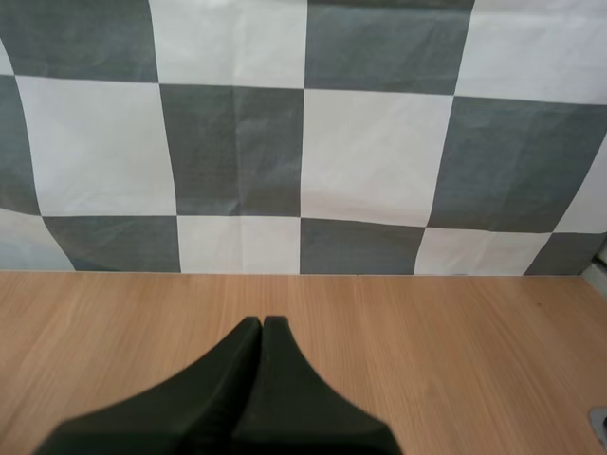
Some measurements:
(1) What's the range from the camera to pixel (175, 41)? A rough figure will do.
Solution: ~0.37 m
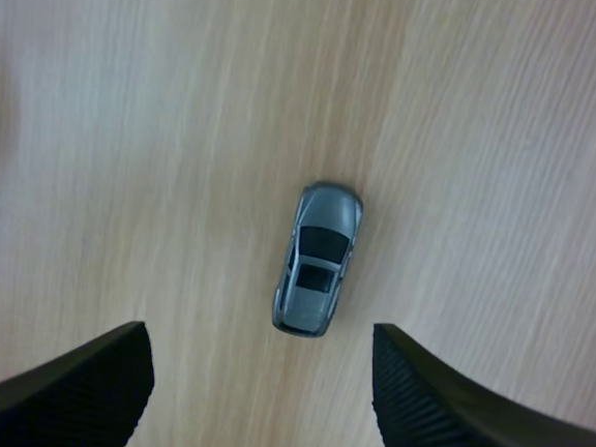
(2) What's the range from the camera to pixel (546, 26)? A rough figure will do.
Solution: ~0.15 m
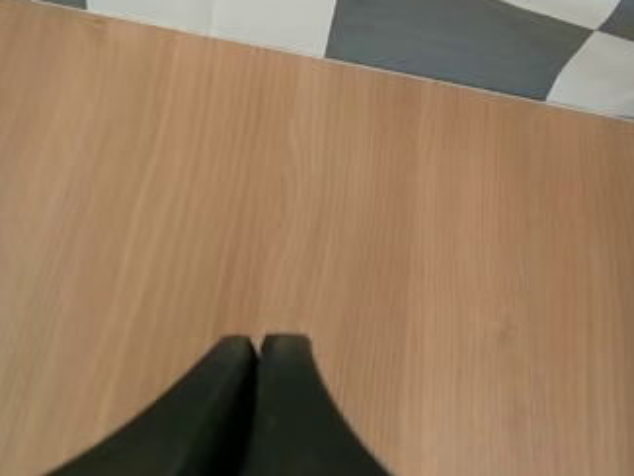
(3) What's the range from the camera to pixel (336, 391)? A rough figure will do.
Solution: ~0.41 m
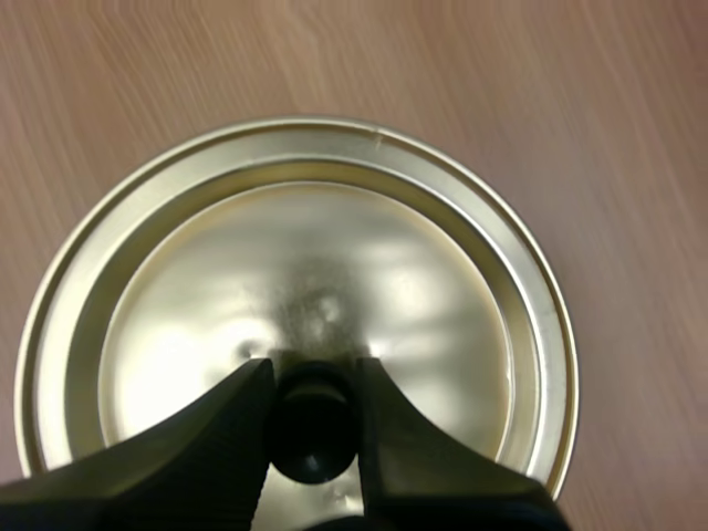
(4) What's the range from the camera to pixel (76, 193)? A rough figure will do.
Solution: ~0.23 m
